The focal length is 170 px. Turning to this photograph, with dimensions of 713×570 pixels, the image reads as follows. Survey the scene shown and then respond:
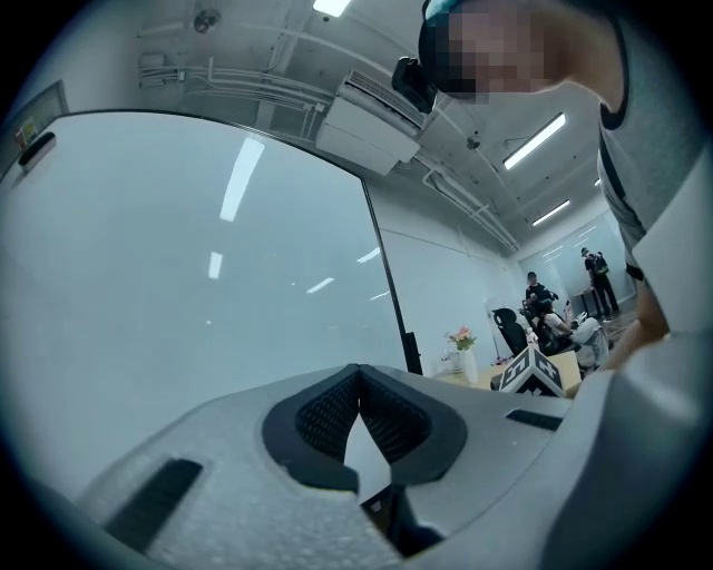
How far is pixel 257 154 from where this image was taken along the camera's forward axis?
330 millimetres

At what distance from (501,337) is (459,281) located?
3.908 ft

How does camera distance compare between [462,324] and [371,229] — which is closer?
[371,229]

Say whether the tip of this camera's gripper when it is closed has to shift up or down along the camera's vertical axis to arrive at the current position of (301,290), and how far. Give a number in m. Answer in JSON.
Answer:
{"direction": "up", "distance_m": 0.037}

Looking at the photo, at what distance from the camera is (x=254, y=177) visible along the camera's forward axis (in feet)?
0.997

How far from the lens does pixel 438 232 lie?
2.244 metres

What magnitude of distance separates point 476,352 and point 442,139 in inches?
121.37

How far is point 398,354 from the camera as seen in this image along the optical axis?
0.361 metres

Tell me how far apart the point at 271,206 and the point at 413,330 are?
4.525 ft

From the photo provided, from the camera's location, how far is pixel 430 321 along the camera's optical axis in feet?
4.933

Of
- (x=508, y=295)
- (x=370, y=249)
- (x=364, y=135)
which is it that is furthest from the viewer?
(x=508, y=295)

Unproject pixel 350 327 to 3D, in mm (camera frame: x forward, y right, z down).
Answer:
(320, -11, 92)

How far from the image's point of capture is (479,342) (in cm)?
178.5

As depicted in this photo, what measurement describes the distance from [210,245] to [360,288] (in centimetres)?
29.6

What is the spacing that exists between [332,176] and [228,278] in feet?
1.428

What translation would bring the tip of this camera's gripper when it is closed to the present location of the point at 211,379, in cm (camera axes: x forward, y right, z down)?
(4.7, -19.3, 7.3)

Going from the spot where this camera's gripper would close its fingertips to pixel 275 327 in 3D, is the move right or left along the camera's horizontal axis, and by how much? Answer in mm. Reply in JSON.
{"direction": "left", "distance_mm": 131}

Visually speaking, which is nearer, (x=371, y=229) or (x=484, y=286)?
(x=371, y=229)

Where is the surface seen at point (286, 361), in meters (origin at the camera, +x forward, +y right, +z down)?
(0.229, -0.104, 0.122)

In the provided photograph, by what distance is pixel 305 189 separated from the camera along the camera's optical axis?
38.8cm

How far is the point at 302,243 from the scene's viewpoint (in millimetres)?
325

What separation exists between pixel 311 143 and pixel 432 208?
2.029 meters

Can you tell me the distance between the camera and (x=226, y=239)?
0.231 meters

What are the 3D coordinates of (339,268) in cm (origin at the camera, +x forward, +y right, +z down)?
(35.7, -3.6, -2.6)

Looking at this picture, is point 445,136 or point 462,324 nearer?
point 462,324

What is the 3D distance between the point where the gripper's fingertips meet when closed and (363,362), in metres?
0.222

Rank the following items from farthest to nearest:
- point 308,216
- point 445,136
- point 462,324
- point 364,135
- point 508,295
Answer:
point 508,295, point 445,136, point 462,324, point 364,135, point 308,216
